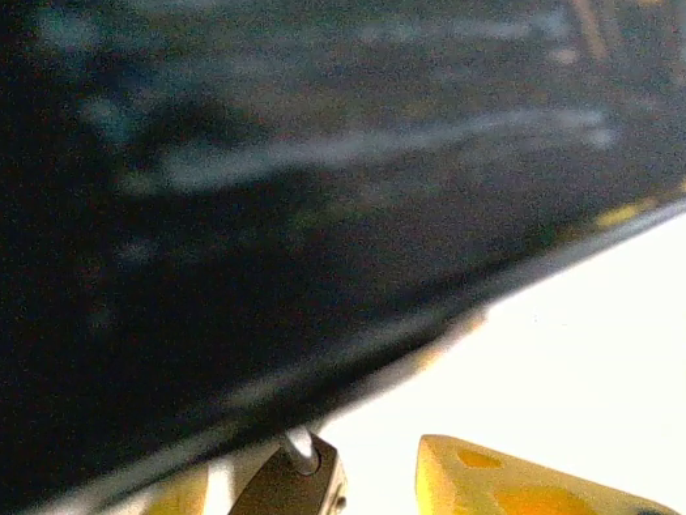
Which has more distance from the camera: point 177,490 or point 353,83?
Point 353,83
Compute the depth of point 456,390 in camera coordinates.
About 13.2 centimeters
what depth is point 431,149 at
About 14.8 centimeters
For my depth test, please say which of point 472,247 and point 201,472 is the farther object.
Point 472,247
